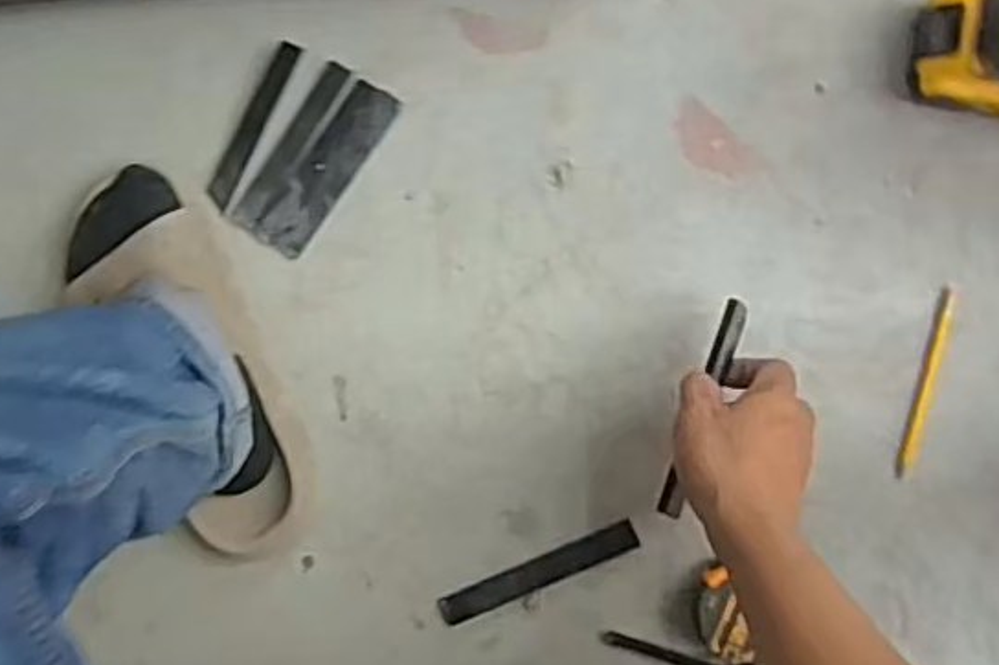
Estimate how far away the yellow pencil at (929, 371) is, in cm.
72.5
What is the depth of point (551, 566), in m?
0.733
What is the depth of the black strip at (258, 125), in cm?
80.1
